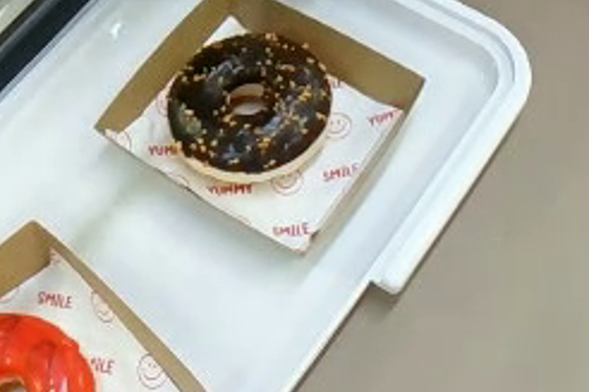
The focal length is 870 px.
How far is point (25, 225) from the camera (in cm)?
44.8
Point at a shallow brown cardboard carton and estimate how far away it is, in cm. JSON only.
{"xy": [27, 249], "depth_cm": 45.5}
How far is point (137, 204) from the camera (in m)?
0.488
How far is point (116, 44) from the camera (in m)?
0.539
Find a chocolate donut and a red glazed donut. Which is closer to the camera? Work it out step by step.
Chocolate donut: at (231, 142), depth ≈ 47.3 cm
Red glazed donut: at (1, 350), depth ≈ 42.2 cm
Compare the depths: 42.2 < 47.3
Closer: red glazed donut
